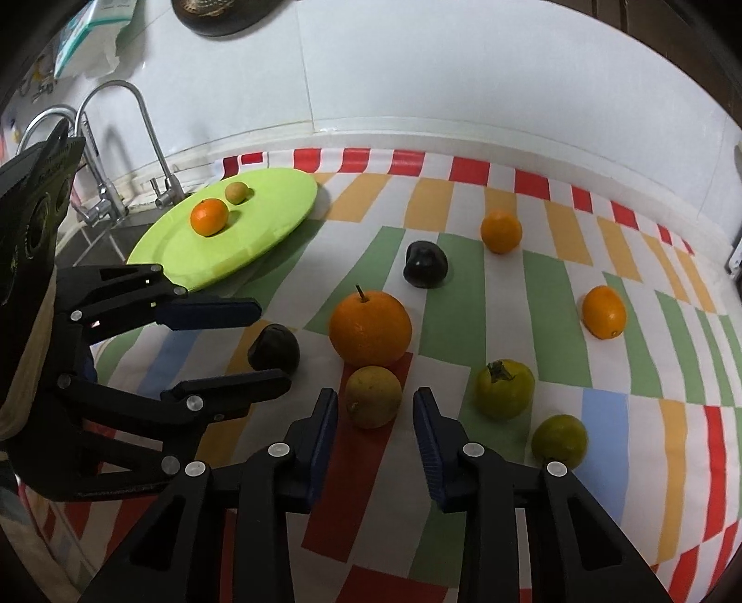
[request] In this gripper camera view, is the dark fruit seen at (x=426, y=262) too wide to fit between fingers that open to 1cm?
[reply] Yes.
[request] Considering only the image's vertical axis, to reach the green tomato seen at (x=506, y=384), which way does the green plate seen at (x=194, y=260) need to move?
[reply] Down.
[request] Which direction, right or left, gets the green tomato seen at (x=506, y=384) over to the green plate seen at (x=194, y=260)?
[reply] Left.
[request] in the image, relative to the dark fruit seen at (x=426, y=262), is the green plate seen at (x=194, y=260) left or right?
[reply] Left.
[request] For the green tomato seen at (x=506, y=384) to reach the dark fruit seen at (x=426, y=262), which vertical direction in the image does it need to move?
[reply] Up.
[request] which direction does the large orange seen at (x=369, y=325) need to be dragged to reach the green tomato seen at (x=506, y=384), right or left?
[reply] Right.
